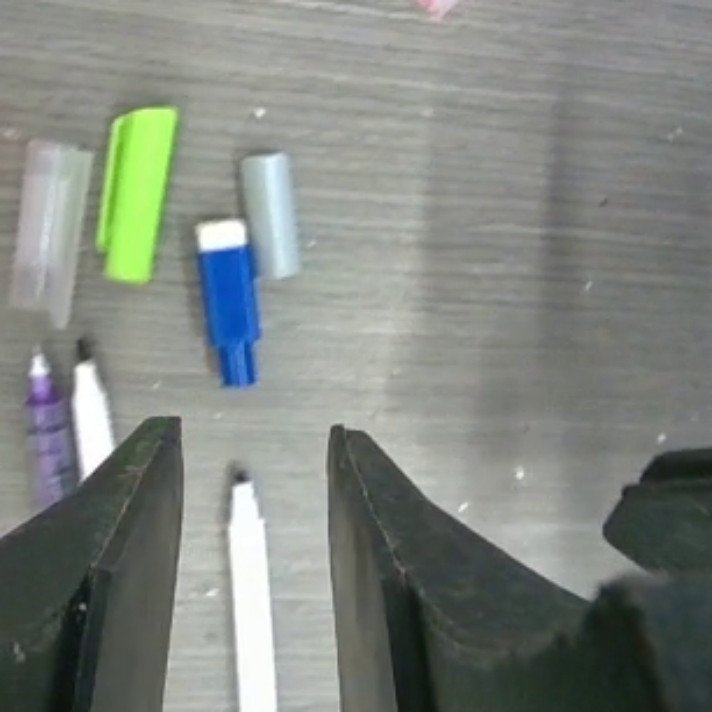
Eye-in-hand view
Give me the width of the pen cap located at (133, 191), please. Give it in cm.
1.6 centimeters
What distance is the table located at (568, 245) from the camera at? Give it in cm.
24.9 centimeters
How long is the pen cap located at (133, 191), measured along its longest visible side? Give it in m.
0.041 meters
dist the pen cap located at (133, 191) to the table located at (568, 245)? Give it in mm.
120 millimeters
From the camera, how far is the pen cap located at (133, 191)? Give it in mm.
216 millimeters
